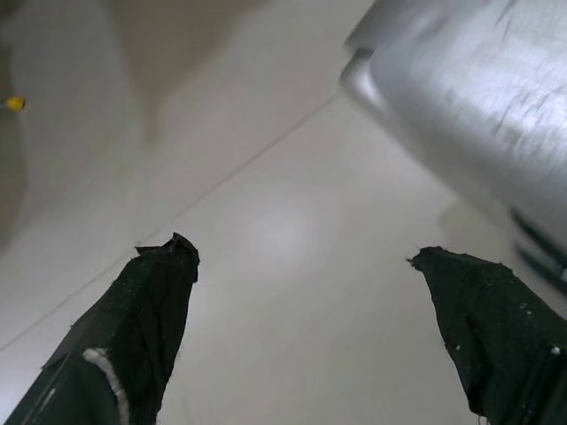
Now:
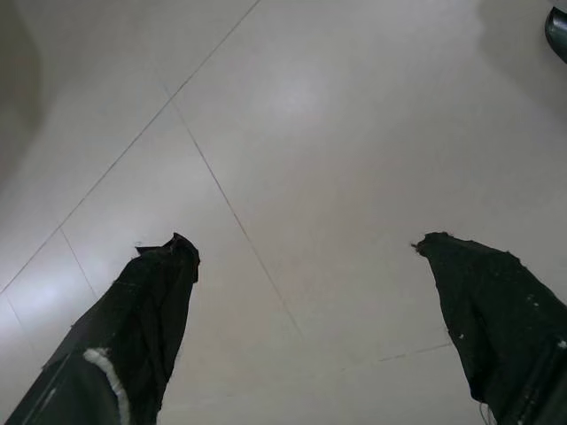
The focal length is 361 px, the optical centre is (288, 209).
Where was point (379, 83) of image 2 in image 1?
[341, 271]
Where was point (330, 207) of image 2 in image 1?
[279, 400]
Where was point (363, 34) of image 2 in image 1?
[328, 220]
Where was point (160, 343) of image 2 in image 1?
on the gripper
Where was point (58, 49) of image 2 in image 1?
[49, 177]
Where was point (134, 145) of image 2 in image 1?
[91, 283]
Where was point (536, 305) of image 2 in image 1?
on the gripper
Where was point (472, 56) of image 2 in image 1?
hidden
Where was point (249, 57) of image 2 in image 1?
[217, 220]
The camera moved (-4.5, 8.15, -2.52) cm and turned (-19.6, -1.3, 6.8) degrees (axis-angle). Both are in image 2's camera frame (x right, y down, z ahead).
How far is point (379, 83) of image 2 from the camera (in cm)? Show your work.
In image 1: (341, 271)
Lens distortion: small
Without the rotation = (341, 271) rotated by (19.6, 1.3, -6.8) degrees = (349, 139)
Shift in y = 139 - 83 = 56 px
Pixels from centre = 139 - 209 = -70 px
Depth = (focal length * move down - pixels from centre * move ahead) / shift = (361 * 8.15 - (-70) * (-2.52)) / 56 = (2942.15 - 176.4) / 56 = 2765.75 / 56 = 49.4 cm
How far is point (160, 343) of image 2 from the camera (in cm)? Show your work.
In image 1: it moves with the camera, so can't triangulate
Depth: about 7.5 cm
